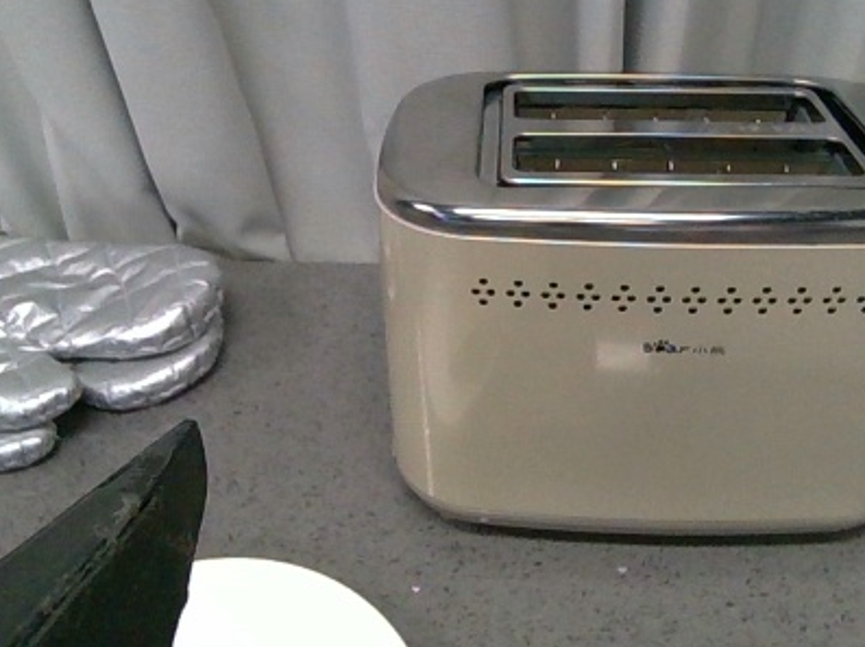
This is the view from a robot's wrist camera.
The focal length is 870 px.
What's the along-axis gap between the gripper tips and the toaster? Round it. 20 cm
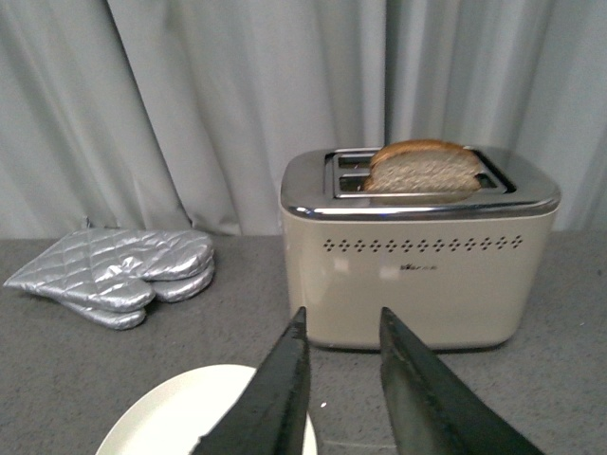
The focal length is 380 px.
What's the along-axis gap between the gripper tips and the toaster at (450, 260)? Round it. 20 cm
